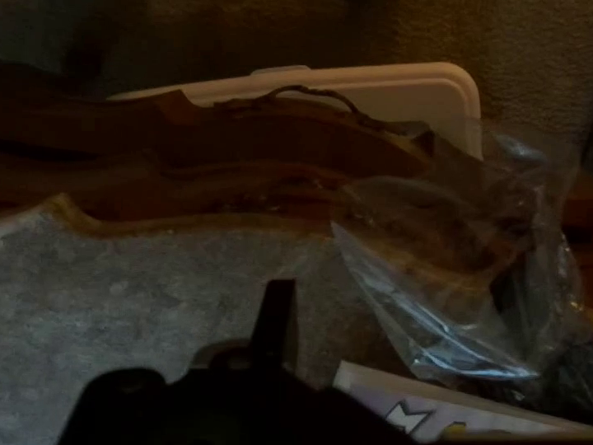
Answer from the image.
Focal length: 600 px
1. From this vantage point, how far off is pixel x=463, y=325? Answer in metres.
around 0.193 m
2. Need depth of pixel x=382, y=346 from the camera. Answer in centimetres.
around 25.6 cm
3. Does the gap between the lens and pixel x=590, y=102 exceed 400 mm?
yes
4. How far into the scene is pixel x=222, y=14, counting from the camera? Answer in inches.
around 30.7 in
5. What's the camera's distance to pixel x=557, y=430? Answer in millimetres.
around 251 mm
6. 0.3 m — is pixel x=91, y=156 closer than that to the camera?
no
